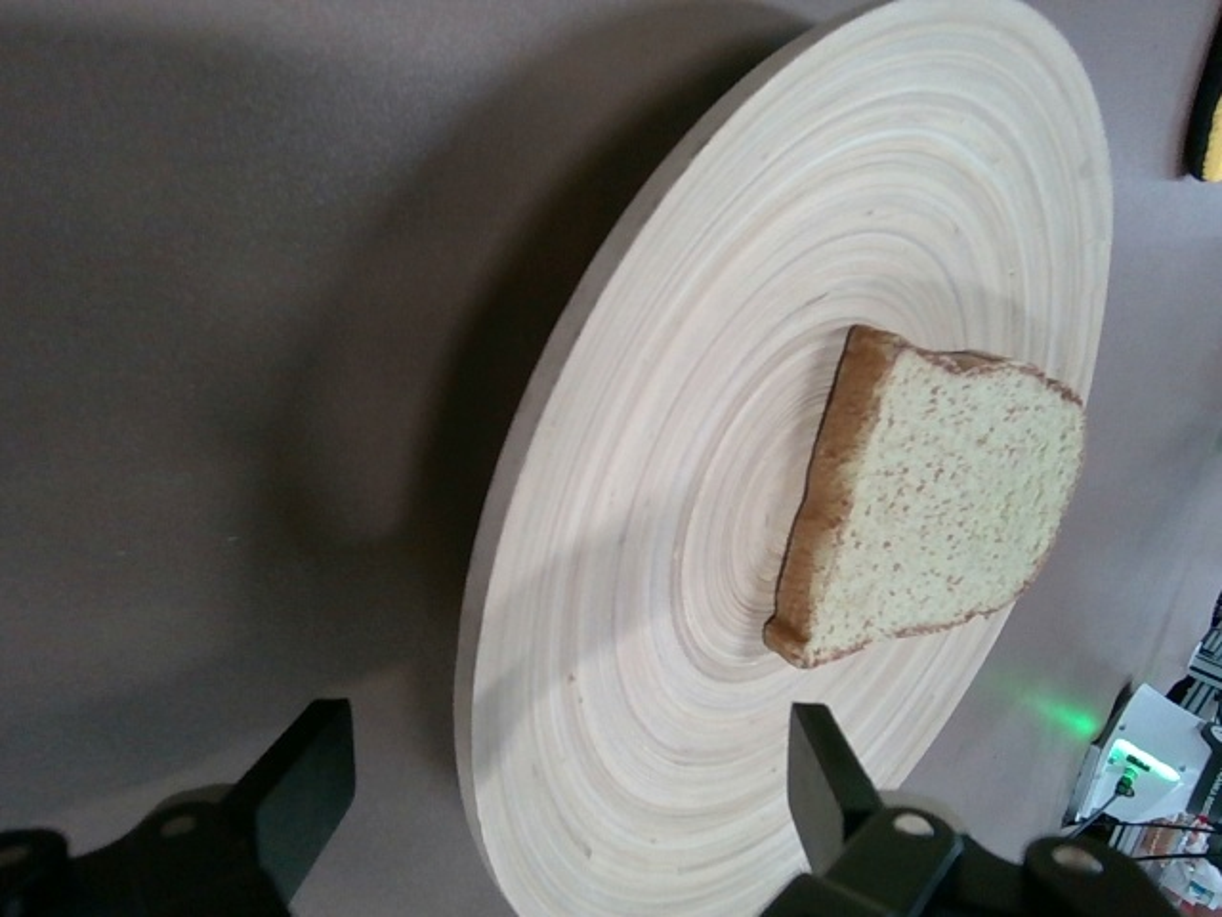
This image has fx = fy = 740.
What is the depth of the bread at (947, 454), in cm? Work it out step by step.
True span ≈ 11.1 cm
Edges: (897, 637), (975, 353)
Apparent span = √((975 - 897)² + (637 - 353)²) = 295 px
Depth = focal length × true span / apparent span = 740 × 11.1 / 295 = 27.8 cm
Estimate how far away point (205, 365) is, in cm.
13.1
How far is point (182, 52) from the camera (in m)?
0.114
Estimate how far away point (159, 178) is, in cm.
11.7
